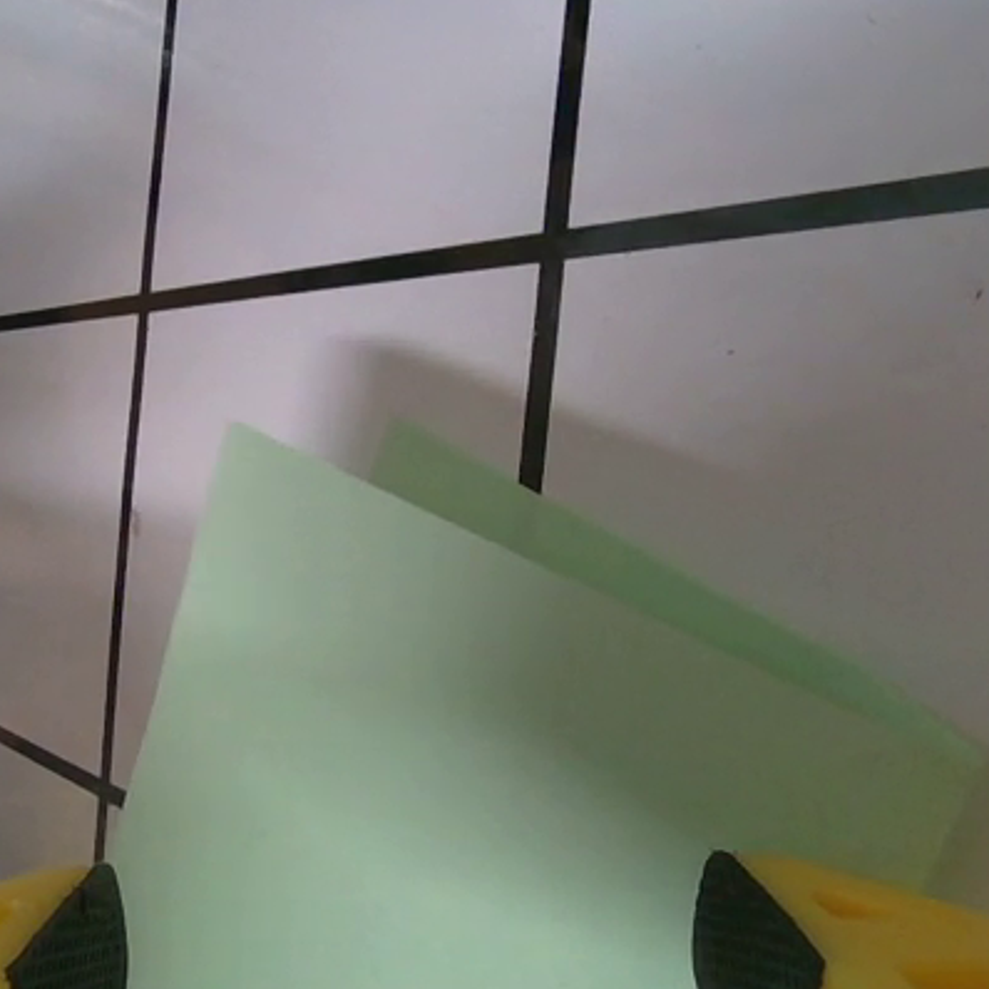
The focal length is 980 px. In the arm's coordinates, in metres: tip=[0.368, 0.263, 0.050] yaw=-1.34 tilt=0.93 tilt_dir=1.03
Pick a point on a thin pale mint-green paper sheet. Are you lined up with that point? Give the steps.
Thin pale mint-green paper sheet: pixel (436, 783)
Spot straight below the gripper: (603, 864)
Gap right in the picture: about -0.023 m
Gap up in the picture: about 0.008 m
Picture right, in the arm's axes = (cos(yaw), sin(yaw)) = (cos(-1.34), sin(-1.34)) = (0.229, -0.973)
Picture up, in the arm's axes = (-sin(yaw), cos(yaw)) = (0.973, 0.229)
Move = gap right * picture right + gap up * picture up = -0.023 * (0.229, -0.973) + 0.008 * (0.973, 0.229) = (0.003, 0.024) m
New position = tip + move = (0.368, 0.263) + (0.003, 0.024) = (0.371, 0.287) m
Distance to move = sqrt(0.003^2 + 0.024^2) = 0.024 m
Lined up (within 0.02 m)? 0.024 >= 0.02, so no
